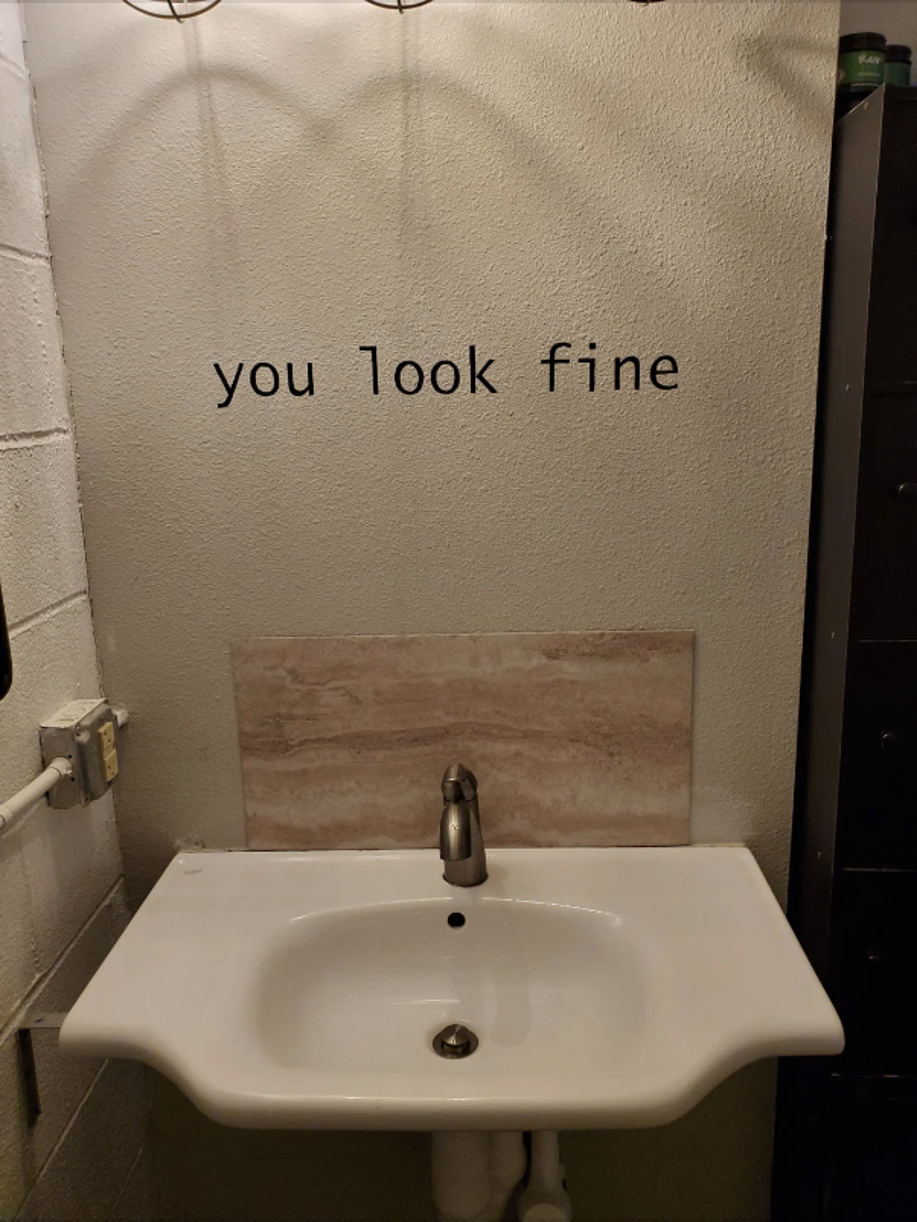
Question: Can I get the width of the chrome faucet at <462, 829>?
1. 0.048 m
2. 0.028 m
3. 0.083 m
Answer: 1.

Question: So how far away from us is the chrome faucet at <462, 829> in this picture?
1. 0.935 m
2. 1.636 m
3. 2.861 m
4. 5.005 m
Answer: 2.

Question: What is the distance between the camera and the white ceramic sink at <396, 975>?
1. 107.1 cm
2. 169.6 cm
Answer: 2.

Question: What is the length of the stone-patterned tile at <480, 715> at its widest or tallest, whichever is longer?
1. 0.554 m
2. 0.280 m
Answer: 1.

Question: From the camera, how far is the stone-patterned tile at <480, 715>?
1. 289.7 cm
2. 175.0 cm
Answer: 2.

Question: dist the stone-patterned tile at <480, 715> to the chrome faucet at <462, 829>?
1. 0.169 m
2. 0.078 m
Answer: 1.

